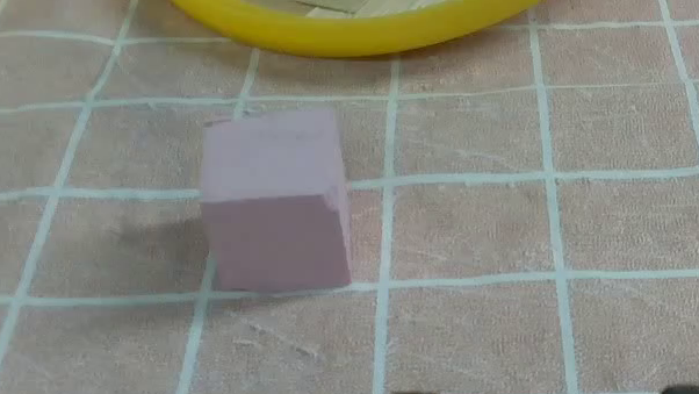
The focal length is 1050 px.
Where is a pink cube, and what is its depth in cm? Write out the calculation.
Position in the image: (275, 200)
Edge pixels: (264, 114), (284, 292)
Span in the image = √((284 − 264)² + (292 − 114)²) = 179 px
True span ≈ 4.8 cm
Depth = focal length × true span ÷ span in the image = 1050 × 4.8 ÷ 179 = 28.2 cm
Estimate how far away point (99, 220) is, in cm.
30.8
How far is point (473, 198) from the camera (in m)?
0.311
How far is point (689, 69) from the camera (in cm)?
35.4
